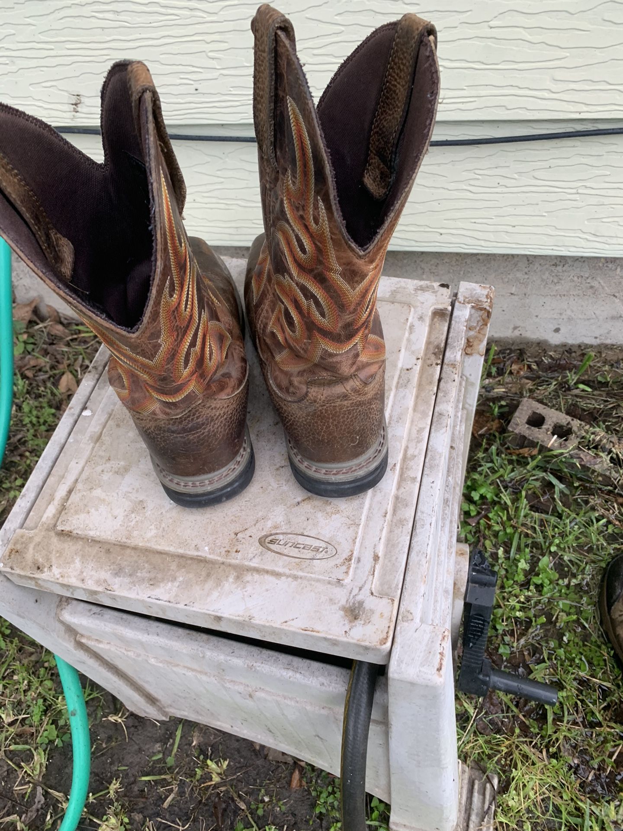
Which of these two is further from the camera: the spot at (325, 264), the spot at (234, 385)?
spot at (234, 385)
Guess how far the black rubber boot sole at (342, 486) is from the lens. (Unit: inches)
26.7
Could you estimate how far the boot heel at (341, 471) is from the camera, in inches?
26.5
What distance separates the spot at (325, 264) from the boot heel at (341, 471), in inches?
7.1
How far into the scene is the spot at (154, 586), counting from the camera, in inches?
26.0
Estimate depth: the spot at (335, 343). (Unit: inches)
24.4
